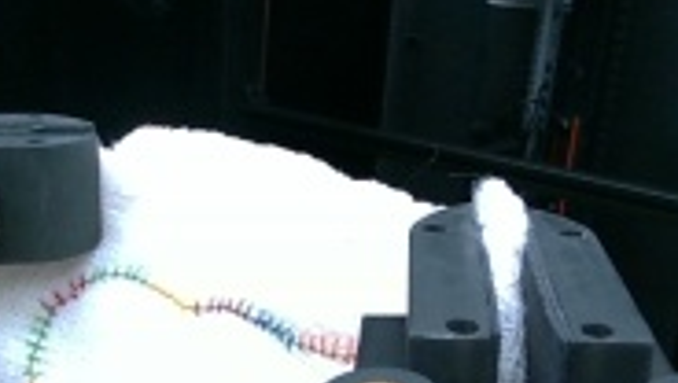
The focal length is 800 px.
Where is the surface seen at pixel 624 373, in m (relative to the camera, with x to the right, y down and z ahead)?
(0.027, 0.017, 0.071)

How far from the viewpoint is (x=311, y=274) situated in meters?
0.146

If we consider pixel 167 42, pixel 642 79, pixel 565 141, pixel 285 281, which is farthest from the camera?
pixel 565 141

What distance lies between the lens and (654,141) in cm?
166.3

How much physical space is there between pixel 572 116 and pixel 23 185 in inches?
76.55

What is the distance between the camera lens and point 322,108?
5.009 ft

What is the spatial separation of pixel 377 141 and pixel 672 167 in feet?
2.123

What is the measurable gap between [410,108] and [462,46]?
6.15 inches

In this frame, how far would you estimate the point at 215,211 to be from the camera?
162 mm

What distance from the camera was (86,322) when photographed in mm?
157

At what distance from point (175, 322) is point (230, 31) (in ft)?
4.390

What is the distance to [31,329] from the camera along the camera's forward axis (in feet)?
0.525

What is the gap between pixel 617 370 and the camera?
71 mm

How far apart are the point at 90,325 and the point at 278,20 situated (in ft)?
4.623

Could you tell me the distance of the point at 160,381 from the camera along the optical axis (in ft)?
0.479

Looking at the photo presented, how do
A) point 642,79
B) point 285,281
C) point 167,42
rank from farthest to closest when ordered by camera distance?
point 642,79
point 167,42
point 285,281

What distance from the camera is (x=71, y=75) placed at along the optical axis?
53.05 inches

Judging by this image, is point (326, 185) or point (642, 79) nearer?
point (326, 185)

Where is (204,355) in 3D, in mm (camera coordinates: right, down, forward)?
(-24, 30, 146)

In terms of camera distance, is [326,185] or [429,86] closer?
[326,185]

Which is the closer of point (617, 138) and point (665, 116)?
point (665, 116)

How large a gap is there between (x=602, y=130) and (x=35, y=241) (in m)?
1.924

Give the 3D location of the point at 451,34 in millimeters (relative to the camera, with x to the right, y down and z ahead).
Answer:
(216, -294, 1518)
